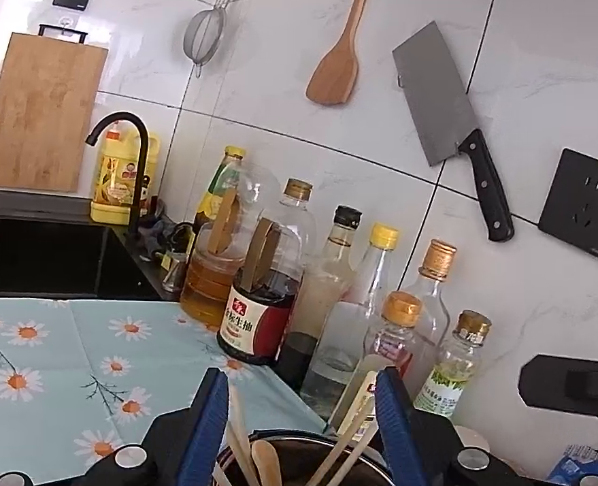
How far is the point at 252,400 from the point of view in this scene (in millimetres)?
492

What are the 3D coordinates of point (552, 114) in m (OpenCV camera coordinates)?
(0.264, -0.140, 0.371)

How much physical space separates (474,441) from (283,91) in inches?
24.45

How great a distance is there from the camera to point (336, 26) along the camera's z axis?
62.7cm

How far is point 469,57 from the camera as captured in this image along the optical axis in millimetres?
449

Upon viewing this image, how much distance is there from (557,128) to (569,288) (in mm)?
164

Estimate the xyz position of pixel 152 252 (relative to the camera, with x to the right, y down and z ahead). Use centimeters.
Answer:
(-30.1, 1.7, 83.1)

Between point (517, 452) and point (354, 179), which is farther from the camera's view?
point (354, 179)

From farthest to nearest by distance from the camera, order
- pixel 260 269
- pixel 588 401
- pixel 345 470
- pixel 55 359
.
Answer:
pixel 260 269
pixel 55 359
pixel 345 470
pixel 588 401

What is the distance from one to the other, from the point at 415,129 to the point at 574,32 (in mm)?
240

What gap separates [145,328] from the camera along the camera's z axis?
576 mm

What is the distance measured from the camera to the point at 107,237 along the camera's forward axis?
94.9 cm

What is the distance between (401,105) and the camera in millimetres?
526

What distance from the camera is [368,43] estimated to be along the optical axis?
0.58 metres

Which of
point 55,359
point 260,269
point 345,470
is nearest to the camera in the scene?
point 345,470

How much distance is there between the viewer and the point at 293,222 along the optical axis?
1.833ft

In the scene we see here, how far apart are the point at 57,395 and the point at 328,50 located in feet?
2.05

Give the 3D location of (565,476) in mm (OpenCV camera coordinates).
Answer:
(251, 214, 292)

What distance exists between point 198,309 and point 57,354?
0.25 metres

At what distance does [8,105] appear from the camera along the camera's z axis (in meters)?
0.76

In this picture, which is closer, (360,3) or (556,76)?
(556,76)

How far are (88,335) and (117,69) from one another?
27.76 inches
